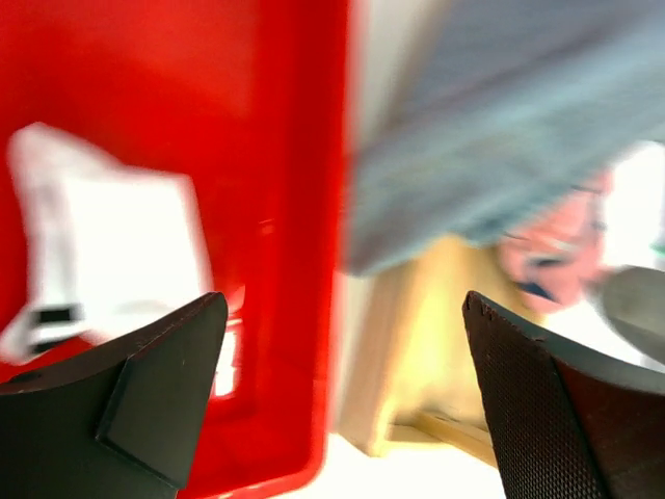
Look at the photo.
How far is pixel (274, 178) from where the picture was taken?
0.330 m.

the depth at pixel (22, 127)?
0.240 m.

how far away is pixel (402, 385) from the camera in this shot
0.417 m.

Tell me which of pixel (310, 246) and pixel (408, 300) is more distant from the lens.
Pixel (408, 300).

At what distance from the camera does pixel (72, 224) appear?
0.244 m.

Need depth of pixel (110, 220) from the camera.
0.256 m.

